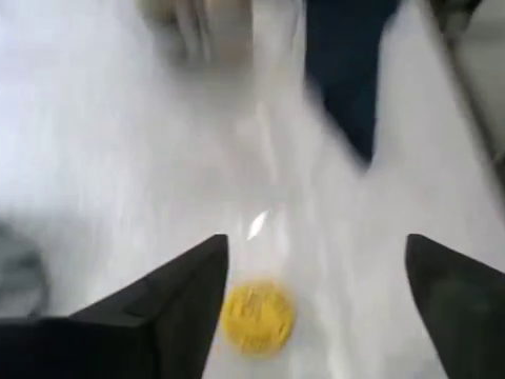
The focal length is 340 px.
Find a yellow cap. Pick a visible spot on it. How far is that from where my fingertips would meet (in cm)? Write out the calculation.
Where the fingertips would meet: at (321, 252), depth: about 11.0 cm
Yellow cap: at (257, 314), depth: about 21.9 cm
Forward = object depth - fingertip depth = 21.9 - 11.0 = 10.9 cm
Right of the fingertips: about -3.1 cm
Down from the fingertips: about 5.9 cm
Straight-line distance = sqrt(forward^2 + right^2 + down^2) = sqrt(10.9^2 + (-3.1)^2 + 5.9^2) = 12.8 cm
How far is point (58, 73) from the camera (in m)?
0.410
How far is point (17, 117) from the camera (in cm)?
38.5
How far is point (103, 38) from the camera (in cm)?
43.4
